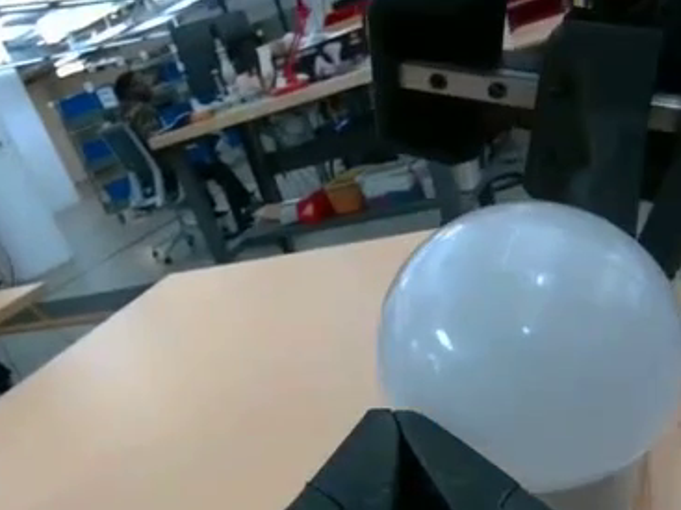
Q1. aligned with the globe at column 531, row 344 within 1 cm?
A1. Nope

Q2. What's the z-distance of the globe at column 531, row 344 from the camera in centimetres? A rough figure will do. Number only.
A2. 12

